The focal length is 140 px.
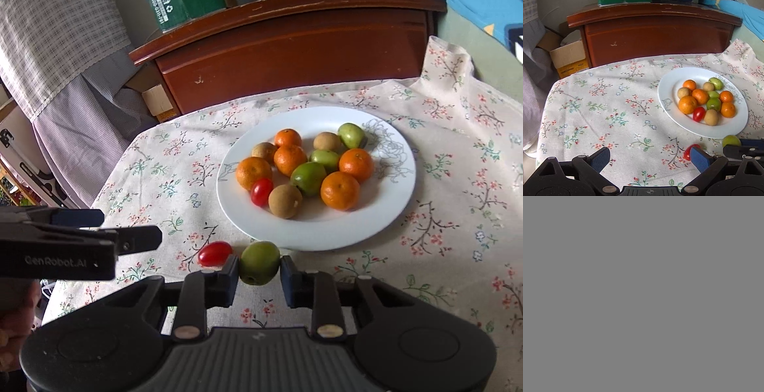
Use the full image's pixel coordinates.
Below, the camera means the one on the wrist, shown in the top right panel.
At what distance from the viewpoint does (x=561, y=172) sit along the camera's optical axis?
6.4cm

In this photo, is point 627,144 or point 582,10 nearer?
point 627,144

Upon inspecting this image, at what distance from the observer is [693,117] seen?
0.748 ft

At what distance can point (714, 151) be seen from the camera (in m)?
0.193

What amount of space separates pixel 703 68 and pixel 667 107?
20.1 cm

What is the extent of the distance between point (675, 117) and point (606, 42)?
233 mm

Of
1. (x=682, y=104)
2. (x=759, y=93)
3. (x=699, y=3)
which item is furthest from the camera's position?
(x=699, y=3)

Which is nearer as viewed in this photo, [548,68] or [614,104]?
[614,104]

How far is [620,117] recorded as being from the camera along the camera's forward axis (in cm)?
24.8

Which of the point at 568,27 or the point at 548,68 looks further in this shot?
the point at 568,27

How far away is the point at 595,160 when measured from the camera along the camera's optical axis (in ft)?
0.325

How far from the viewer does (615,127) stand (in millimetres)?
233

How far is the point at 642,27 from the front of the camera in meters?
0.305

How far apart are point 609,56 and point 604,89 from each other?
0.304 ft

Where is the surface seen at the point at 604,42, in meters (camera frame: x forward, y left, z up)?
(0.307, 0.092, 0.134)

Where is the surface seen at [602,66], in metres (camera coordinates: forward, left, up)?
(0.346, 0.106, 0.083)

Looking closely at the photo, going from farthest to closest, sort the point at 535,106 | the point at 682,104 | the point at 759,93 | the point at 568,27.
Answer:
the point at 568,27 → the point at 535,106 → the point at 759,93 → the point at 682,104

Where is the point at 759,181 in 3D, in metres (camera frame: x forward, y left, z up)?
(0.045, -0.063, -0.043)

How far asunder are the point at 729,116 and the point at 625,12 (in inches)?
11.62

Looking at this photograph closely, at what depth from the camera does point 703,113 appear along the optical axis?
0.728 ft

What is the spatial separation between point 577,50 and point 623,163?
0.387 meters

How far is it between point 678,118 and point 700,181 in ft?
0.561

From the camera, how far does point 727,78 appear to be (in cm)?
32.5
